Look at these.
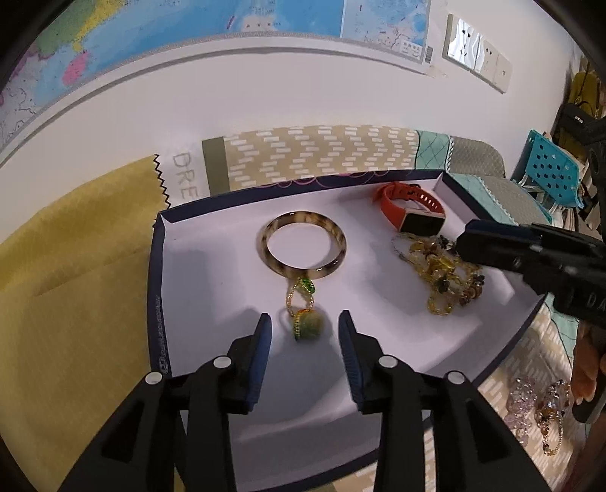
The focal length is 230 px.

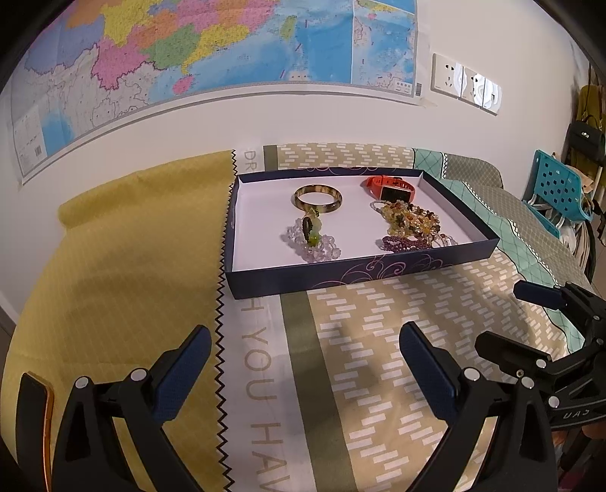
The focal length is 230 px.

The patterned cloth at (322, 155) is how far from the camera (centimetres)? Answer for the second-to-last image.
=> 25.0 cm
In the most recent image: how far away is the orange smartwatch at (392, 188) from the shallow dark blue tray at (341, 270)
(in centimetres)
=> 17.0 cm
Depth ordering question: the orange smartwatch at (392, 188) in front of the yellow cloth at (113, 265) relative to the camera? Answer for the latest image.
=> No
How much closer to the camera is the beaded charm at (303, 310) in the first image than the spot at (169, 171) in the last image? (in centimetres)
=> 19.5 cm
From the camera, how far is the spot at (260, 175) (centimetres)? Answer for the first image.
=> 23.8 cm
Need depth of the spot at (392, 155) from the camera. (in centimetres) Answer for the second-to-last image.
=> 28.5 cm
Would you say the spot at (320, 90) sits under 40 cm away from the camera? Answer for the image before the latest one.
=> Yes
